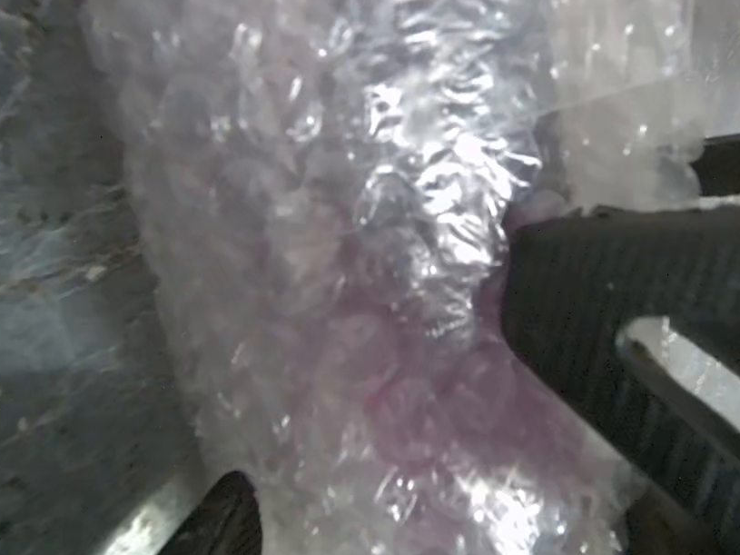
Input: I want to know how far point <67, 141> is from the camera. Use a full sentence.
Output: Seen from the camera, point <67, 141> lies at a depth of 9.4 cm.
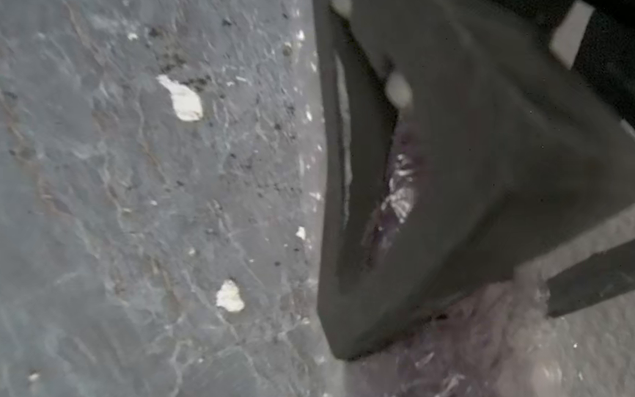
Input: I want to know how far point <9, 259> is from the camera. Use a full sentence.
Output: Seen from the camera, point <9, 259> lies at a depth of 13.3 cm.
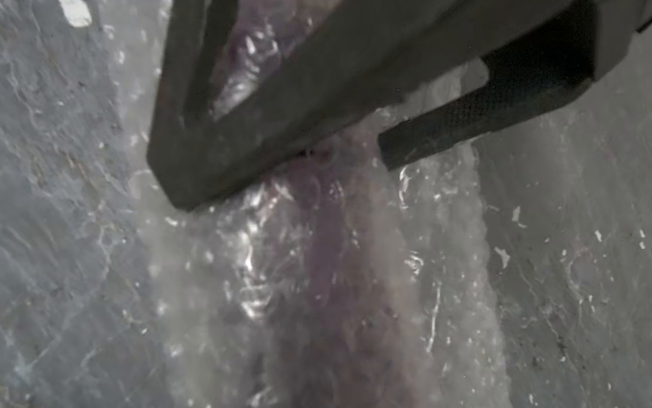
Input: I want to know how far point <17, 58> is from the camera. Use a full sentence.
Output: Seen from the camera, point <17, 58> lies at a depth of 12.4 cm.
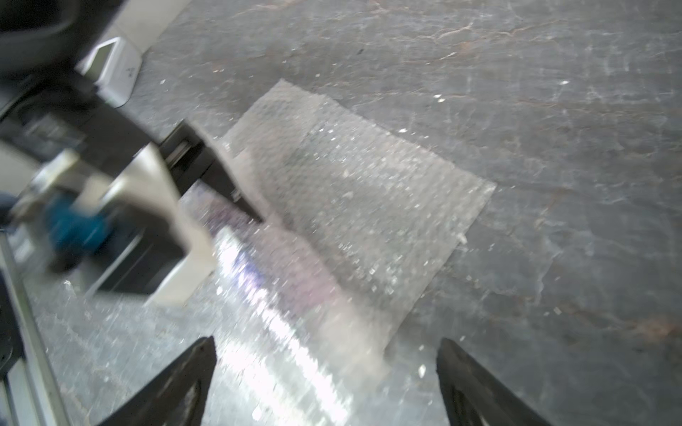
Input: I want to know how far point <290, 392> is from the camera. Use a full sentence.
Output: Seen from the camera, point <290, 392> lies at a depth of 20.2 cm.
